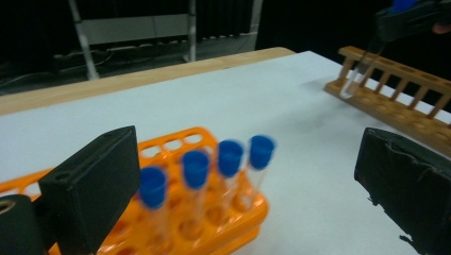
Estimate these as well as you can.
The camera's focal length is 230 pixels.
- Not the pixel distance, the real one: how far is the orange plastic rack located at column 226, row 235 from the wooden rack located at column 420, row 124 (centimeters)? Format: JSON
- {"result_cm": 37.7}
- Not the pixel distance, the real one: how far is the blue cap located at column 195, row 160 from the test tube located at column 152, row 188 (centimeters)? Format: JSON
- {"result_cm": 2.7}
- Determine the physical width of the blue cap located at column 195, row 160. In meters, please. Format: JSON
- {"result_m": 0.013}
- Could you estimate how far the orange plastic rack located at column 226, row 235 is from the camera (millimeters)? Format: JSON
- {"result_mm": 167}
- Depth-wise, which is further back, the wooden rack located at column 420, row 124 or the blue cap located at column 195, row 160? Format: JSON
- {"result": "wooden rack"}
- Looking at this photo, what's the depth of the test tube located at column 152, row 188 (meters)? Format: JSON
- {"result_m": 0.109}
